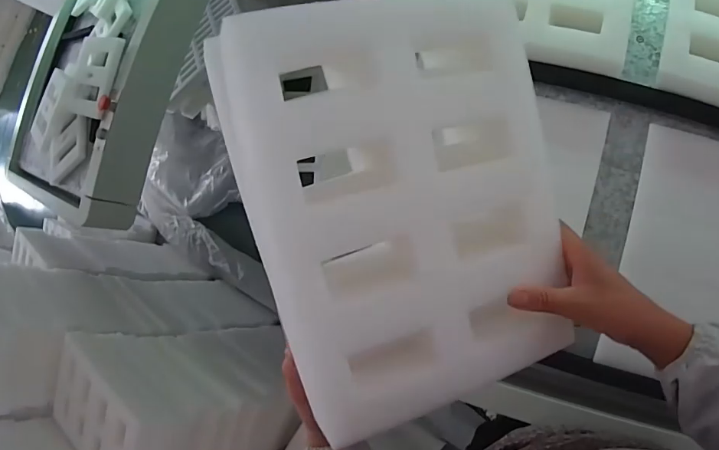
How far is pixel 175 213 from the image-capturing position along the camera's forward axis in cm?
190.4

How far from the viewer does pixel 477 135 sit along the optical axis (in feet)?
1.12

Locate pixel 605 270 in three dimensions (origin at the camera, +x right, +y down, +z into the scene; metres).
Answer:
(0.199, 0.036, 0.346)

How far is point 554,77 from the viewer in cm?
56.8

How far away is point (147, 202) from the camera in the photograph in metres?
2.05

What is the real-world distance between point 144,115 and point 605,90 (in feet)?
3.22

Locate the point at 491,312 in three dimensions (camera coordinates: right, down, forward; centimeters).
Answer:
(10.2, 6.8, 35.4)

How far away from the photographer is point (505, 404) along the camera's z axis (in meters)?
0.51

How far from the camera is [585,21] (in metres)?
0.50

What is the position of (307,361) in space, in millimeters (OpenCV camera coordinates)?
(-39, 97, 330)

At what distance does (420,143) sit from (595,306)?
184 mm

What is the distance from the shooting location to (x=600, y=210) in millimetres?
531

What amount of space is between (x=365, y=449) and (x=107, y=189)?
0.91 m

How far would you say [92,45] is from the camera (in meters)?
1.07

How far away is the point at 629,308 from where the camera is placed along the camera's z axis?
12.66 inches
